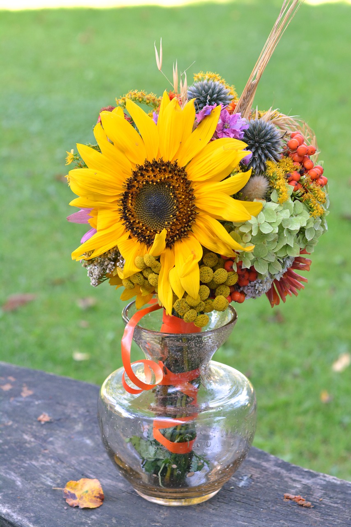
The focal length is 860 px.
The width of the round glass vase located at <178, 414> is one hundred fifty-seven millimetres.
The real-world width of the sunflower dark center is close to seventy-eight millimetres.
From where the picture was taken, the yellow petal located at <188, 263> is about seven hundred fifty-eight millimetres away.
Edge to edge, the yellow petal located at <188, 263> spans twenty millimetres.
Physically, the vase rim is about one hundred twelve millimetres in length.
